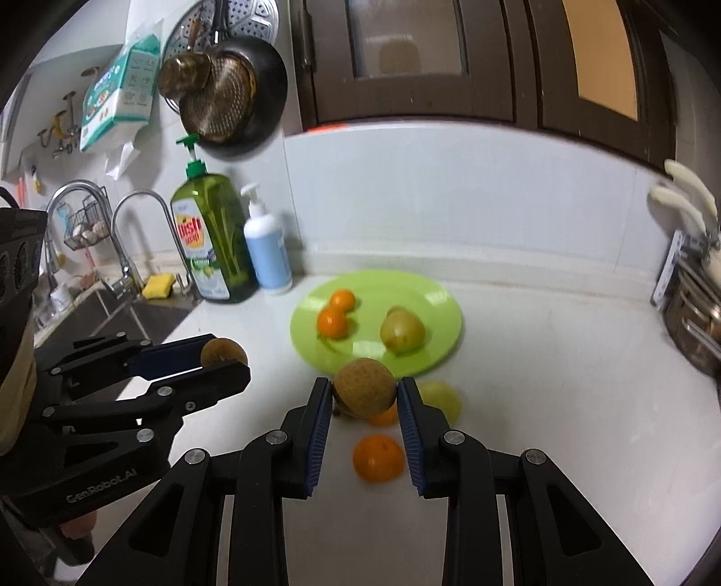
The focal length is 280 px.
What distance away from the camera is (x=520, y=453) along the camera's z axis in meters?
0.20

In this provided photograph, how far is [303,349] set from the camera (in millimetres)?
321

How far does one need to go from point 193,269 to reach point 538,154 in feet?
1.91

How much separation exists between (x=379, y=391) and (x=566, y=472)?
0.22 m

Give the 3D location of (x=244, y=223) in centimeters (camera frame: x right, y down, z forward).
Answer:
(-20.2, -14.6, 42.1)

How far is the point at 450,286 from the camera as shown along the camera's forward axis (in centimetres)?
43.4

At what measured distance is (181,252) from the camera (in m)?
0.43

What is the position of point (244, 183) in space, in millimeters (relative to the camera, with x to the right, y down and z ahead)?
(-217, -229, 434)

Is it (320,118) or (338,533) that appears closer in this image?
(338,533)

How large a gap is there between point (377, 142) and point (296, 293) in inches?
10.82

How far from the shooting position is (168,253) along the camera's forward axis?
582mm

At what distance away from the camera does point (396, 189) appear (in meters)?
0.39

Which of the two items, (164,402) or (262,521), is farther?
(164,402)

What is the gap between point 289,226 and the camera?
47.3 centimetres

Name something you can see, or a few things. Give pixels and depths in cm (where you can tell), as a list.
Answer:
- yellow-green pear (401, 332): 29.2 cm
- sink (112, 316)
- brown round fruit (223, 352): 13.4 cm
- yellow-green fruit (444, 399): 22.2 cm
- white-blue pump bottle (266, 248): 39.9 cm
- green dish soap bottle (212, 239): 37.1 cm

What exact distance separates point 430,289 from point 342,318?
5.64 inches

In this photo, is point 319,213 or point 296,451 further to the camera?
point 319,213

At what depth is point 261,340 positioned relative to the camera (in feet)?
1.21
